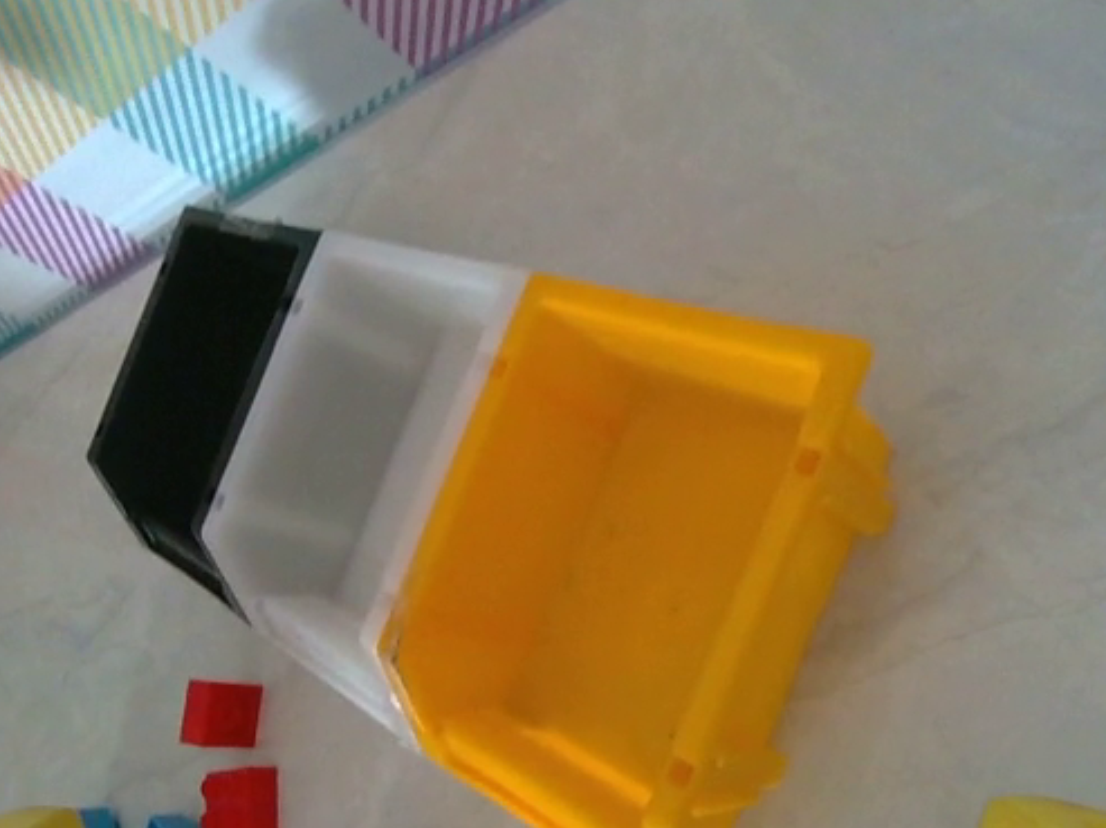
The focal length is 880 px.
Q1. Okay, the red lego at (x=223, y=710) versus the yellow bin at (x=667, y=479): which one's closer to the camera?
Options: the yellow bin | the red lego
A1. the yellow bin

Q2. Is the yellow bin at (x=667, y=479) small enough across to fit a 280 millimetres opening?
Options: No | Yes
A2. Yes

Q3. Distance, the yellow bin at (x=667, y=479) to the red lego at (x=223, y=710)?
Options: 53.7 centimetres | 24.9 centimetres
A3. 24.9 centimetres

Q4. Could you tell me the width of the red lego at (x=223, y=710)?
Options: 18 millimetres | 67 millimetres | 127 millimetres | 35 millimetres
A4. 35 millimetres

